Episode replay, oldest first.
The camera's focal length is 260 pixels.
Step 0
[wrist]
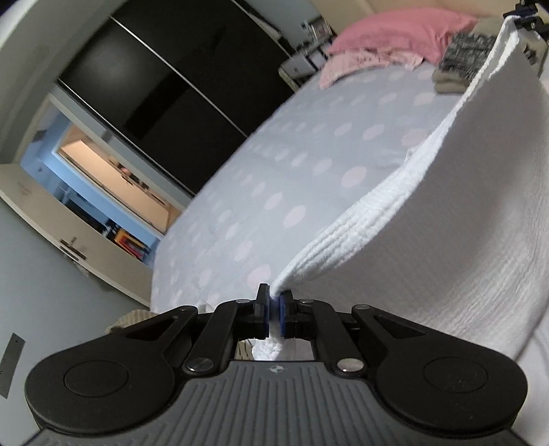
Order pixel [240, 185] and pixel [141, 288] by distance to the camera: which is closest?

pixel [240, 185]

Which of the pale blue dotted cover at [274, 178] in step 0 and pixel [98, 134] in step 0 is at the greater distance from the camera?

pixel [98, 134] in step 0

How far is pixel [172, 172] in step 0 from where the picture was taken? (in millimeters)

2248

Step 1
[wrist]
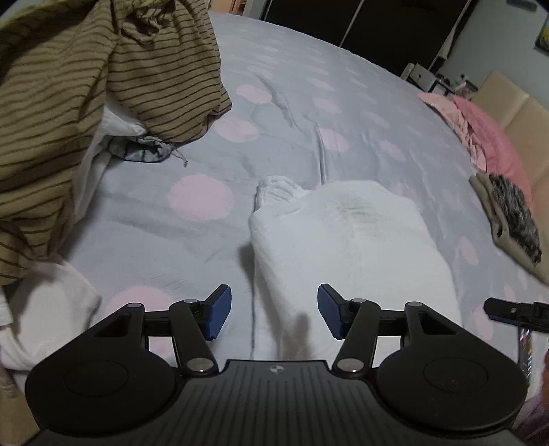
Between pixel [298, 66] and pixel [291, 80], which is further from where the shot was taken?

pixel [298, 66]

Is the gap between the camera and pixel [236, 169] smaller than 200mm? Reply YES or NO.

NO.

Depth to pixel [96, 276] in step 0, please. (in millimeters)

1702

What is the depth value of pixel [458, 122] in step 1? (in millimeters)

955

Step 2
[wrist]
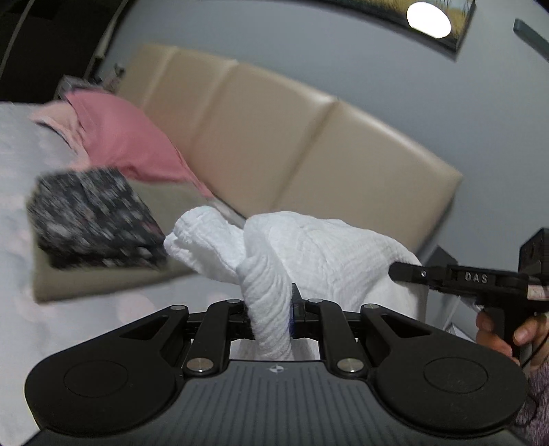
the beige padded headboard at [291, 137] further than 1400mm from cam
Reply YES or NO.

NO.

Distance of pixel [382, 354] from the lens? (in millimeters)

67

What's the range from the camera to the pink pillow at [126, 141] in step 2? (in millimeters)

625

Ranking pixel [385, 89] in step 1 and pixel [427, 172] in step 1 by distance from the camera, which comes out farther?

pixel [385, 89] in step 1

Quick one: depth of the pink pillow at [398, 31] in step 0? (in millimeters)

647

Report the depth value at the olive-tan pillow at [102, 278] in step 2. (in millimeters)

310

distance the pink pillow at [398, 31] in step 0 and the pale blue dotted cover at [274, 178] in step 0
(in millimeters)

748

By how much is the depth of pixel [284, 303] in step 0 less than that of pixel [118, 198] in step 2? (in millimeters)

293

